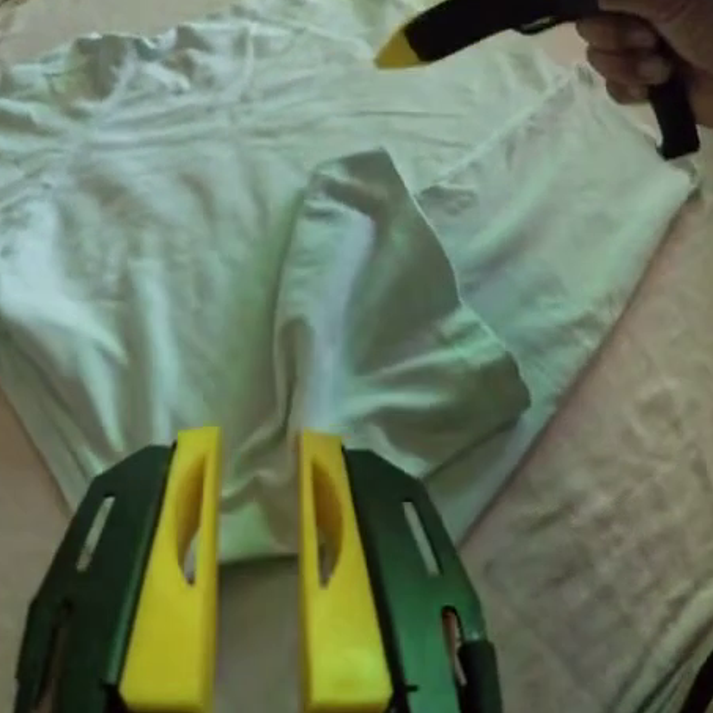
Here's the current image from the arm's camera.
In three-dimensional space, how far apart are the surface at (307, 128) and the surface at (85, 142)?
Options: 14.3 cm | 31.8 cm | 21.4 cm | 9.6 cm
14.3 cm
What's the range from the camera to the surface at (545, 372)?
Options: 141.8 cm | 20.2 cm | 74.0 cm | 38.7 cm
20.2 cm
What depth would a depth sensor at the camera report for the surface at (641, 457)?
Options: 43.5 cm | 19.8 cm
19.8 cm
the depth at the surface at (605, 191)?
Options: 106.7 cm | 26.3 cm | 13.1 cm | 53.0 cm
26.3 cm
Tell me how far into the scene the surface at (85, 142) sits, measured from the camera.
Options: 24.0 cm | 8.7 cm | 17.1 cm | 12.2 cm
24.0 cm
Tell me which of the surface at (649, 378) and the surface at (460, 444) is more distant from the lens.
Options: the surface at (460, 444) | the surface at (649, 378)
the surface at (649, 378)
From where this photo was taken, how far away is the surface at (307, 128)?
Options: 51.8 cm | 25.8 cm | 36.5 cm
25.8 cm
